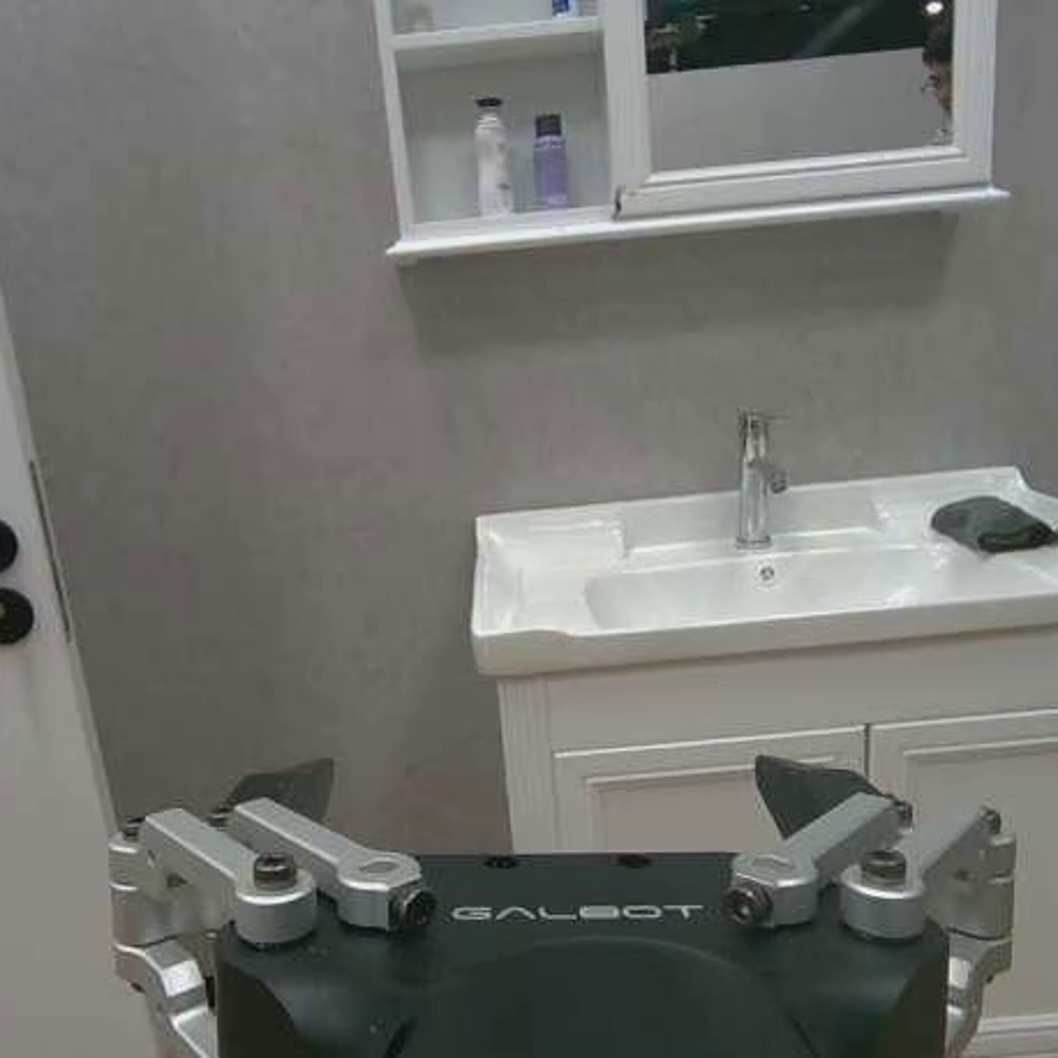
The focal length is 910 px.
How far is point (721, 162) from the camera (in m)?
1.12
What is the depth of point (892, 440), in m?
1.27
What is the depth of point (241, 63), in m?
1.14
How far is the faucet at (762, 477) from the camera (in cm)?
124.3
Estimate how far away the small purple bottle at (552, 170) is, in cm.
111.1
